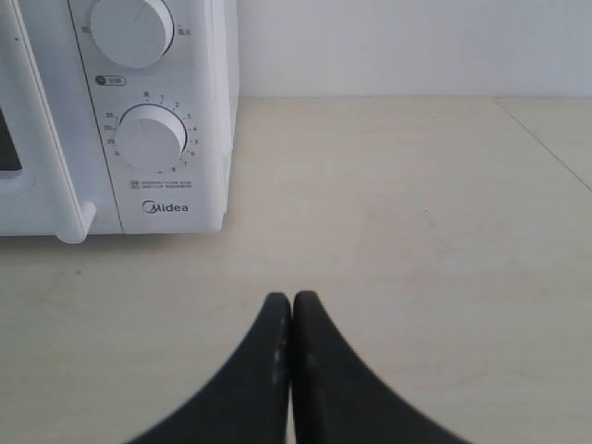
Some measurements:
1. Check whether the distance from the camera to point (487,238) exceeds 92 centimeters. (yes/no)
no
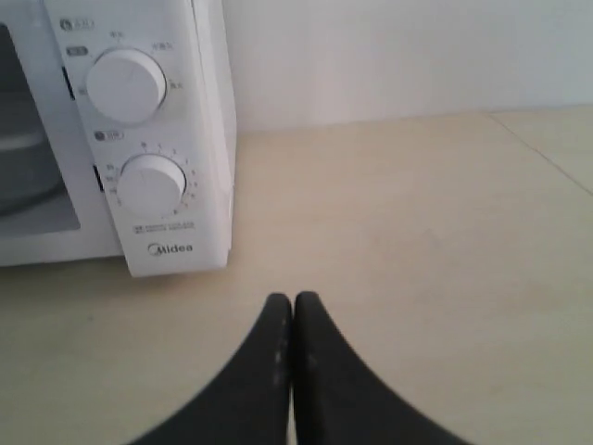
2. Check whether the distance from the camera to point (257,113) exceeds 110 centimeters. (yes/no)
no
